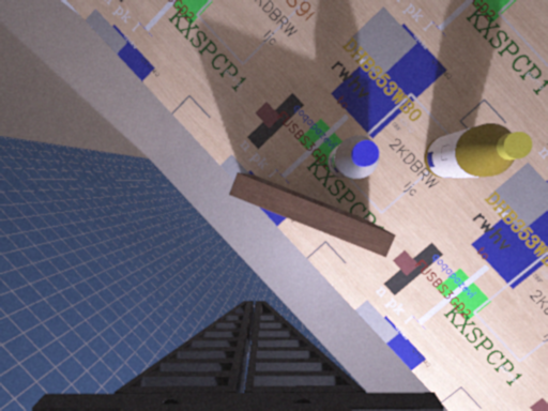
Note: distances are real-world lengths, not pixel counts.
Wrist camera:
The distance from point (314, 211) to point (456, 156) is 0.204 m.
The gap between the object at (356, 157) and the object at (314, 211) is 0.048 m.
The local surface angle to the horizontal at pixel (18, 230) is 90°.
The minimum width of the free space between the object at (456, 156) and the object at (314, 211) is 0.126 m.
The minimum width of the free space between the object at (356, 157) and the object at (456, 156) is 0.101 m.
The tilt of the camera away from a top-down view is 6°.
